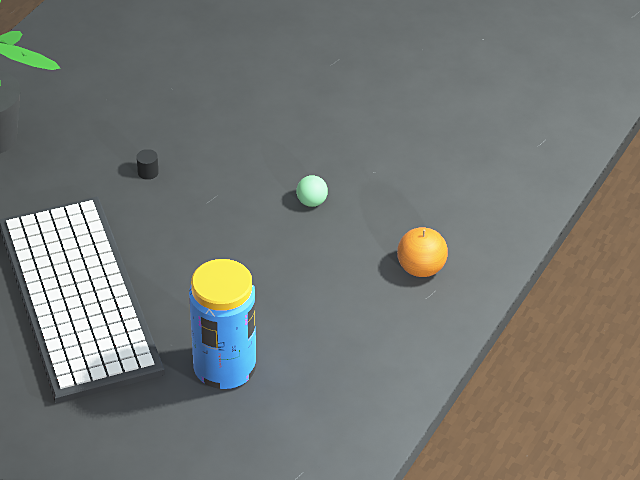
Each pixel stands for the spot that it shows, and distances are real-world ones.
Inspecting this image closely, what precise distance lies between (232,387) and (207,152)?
1.323ft

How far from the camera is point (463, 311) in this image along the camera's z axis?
2064 millimetres

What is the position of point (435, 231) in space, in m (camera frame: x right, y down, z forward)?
(0.141, -0.010, 2.087)

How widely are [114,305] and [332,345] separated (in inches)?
10.42

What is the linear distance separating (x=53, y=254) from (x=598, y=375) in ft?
4.373

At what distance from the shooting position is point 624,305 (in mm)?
3228

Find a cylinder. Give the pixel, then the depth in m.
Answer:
(147, 164), 2.193 m

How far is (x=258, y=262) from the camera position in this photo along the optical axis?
211.4 cm

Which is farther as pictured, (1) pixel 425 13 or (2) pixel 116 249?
(1) pixel 425 13

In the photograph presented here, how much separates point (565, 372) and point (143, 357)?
1.308m

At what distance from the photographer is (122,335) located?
79.00 inches

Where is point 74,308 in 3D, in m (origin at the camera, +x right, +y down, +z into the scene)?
(-0.293, 0.082, 2.038)

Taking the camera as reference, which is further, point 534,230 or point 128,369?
point 534,230

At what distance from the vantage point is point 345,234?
215.0 cm

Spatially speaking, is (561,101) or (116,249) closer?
(116,249)

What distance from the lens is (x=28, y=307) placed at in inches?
80.25

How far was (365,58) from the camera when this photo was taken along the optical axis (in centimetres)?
238.6

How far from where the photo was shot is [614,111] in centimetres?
231.8
